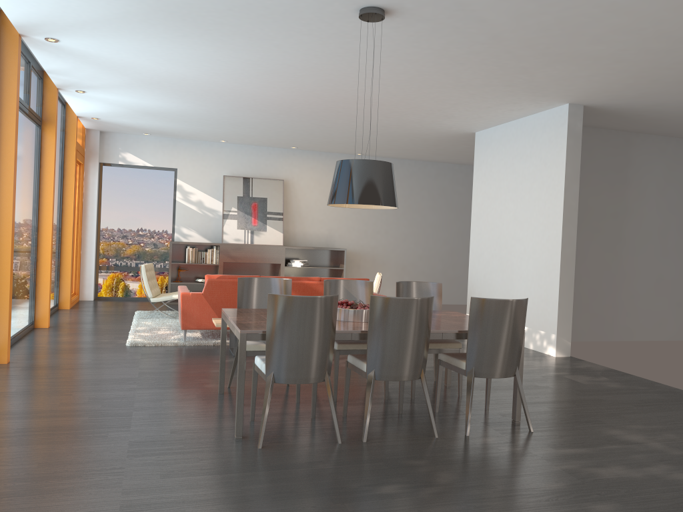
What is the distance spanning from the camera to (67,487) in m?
3.02

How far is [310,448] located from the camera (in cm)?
375

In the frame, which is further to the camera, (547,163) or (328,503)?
(547,163)

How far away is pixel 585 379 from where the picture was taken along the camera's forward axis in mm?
6130

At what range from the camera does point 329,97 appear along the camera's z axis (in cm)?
754

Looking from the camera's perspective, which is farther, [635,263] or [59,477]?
[635,263]

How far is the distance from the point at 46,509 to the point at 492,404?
347 cm

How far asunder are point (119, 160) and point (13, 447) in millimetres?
8425

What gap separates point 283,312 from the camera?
3.75 meters

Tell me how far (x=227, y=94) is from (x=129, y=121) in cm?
304

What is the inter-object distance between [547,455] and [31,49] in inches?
240

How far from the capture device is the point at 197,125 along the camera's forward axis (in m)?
9.96

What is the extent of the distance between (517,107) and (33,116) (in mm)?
6035

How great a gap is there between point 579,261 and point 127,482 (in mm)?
7304

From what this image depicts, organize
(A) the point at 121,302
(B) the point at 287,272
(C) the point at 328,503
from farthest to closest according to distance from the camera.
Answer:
(B) the point at 287,272
(A) the point at 121,302
(C) the point at 328,503

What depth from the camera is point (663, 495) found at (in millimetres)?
3274

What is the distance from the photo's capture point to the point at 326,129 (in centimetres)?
979

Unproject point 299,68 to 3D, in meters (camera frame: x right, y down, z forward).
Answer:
(-0.45, -1.95, 6.33)

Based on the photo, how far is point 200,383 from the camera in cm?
527

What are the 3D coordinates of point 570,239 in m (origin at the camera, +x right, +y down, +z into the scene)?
(2.85, -0.14, 7.37)

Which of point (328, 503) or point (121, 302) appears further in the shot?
point (121, 302)

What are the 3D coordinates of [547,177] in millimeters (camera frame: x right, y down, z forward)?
(2661, -956, 7650)

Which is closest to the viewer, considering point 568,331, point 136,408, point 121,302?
point 136,408
